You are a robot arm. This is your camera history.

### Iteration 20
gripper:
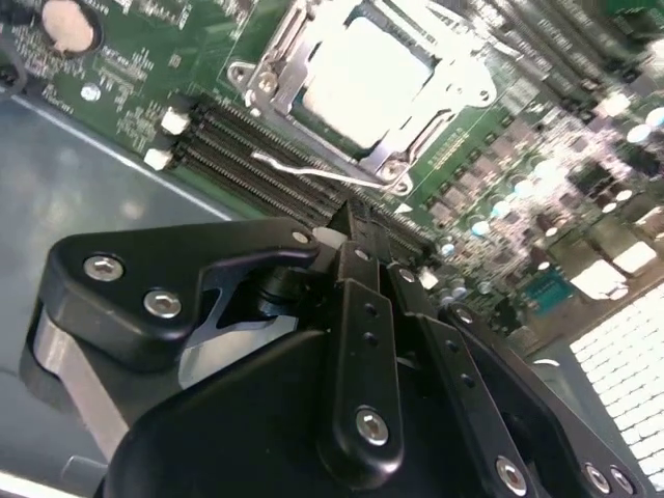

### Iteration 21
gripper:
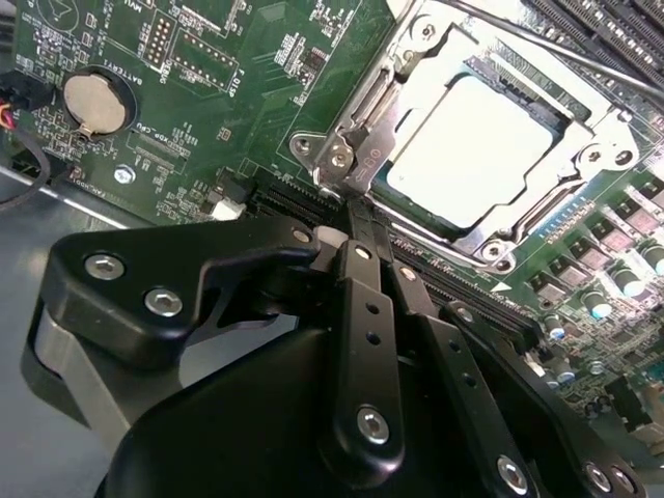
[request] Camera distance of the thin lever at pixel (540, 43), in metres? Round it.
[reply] 0.12 metres
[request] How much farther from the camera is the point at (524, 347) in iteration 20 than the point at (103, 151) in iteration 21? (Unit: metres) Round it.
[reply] 0.08 metres
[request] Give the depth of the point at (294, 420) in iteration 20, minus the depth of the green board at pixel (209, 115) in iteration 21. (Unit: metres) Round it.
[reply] -0.07 metres
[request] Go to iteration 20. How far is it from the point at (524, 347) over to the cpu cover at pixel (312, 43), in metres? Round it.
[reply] 0.19 metres
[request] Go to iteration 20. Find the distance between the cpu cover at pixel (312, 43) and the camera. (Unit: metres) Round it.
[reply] 0.17 metres
